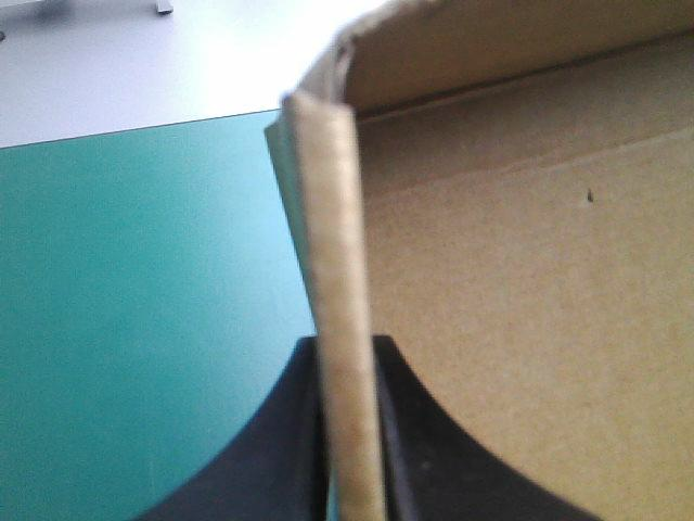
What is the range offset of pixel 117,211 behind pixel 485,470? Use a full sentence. Relative to the camera, pixel 117,211 is deeper than pixel 485,470 by 400 millimetres.
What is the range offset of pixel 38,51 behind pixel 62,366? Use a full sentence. Relative to the camera, pixel 38,51 is deeper than pixel 62,366 by 209 millimetres.
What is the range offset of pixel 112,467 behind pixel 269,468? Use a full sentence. Relative to the camera, pixel 112,467 is deeper than pixel 269,468 by 285 millimetres.
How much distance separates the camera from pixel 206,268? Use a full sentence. In this image, the depth of pixel 206,268 is roughly 440 millimetres.
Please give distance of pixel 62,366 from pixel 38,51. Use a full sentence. In the real scene, pixel 62,366 and pixel 38,51 are separated by 388 millimetres, point to point.
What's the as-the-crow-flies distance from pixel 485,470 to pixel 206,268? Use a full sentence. The Euclidean distance from pixel 485,470 to pixel 206,268 measures 394 millimetres.
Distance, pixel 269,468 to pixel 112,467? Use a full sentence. Measured point to point, pixel 269,468 and pixel 112,467 are 341 millimetres apart.
